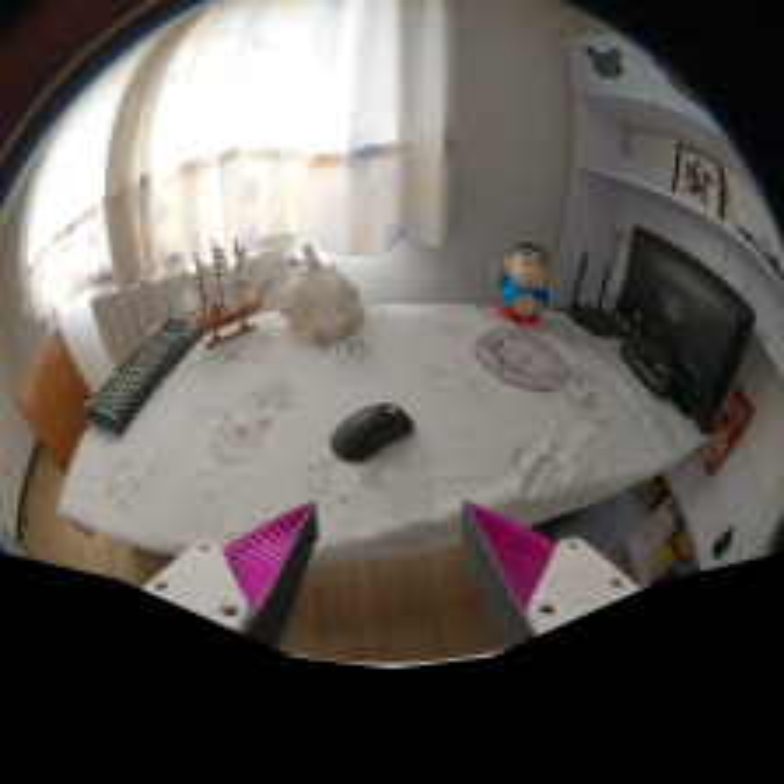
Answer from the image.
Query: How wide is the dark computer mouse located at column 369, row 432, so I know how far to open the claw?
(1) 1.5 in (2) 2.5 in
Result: (2) 2.5 in
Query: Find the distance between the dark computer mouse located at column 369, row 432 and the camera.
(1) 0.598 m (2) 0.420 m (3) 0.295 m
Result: (2) 0.420 m
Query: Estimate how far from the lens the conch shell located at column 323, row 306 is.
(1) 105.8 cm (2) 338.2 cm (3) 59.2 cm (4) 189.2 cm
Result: (3) 59.2 cm
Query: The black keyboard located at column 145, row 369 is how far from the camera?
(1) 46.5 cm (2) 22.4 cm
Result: (1) 46.5 cm
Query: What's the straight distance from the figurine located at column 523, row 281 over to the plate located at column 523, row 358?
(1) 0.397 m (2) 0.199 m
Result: (2) 0.199 m
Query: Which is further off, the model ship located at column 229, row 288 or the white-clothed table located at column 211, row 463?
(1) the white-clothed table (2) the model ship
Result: (2) the model ship
